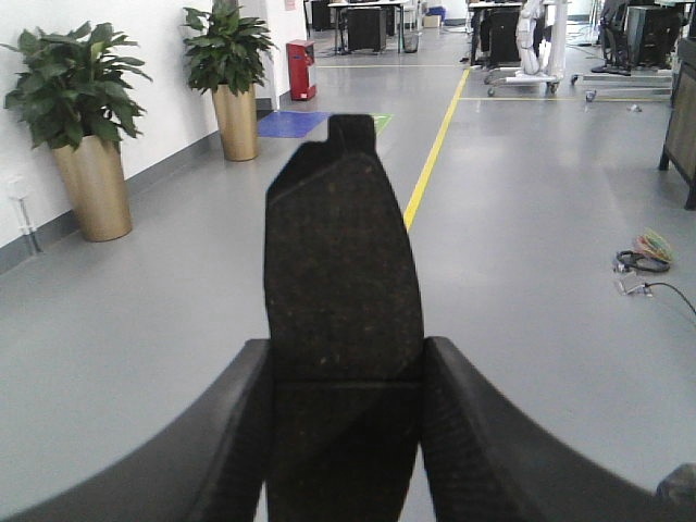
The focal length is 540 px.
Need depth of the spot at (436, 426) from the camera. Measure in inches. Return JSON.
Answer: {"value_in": 4.2}
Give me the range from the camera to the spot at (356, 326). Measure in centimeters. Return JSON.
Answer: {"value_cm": 11.8}
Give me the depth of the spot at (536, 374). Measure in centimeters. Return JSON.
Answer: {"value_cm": 170.1}
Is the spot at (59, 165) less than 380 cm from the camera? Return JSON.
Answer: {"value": true}
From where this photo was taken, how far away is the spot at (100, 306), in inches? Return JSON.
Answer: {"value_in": 85.4}
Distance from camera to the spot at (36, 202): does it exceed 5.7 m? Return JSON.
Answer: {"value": false}
